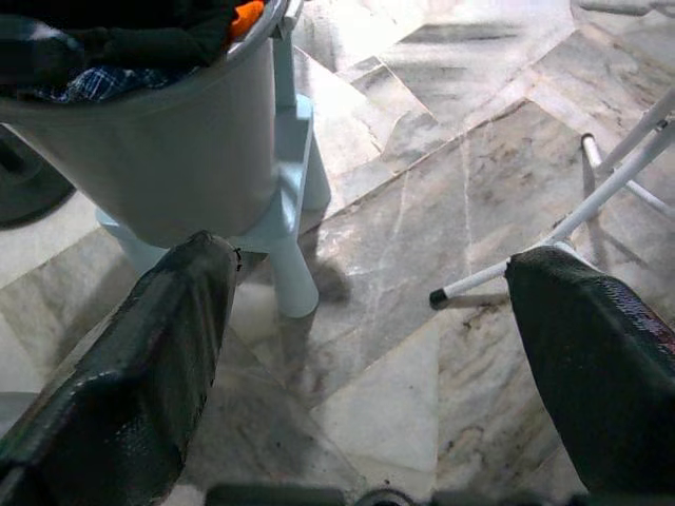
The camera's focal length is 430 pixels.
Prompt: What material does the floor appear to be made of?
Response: Marble or marble-look tile

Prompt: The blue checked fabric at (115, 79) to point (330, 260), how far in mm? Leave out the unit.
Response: 623

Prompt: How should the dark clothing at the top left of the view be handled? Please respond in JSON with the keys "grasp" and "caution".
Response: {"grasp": "Pinch a raised fold of the fabric from above and lift slowly", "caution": "Avoid catching the rim or pulling out neighbouring items"}

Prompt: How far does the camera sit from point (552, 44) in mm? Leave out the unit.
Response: 1178

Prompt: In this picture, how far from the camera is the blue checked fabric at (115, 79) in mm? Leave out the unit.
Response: 287

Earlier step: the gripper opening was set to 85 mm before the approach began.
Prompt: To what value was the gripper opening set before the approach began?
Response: 85 mm

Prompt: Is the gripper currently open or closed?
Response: Open

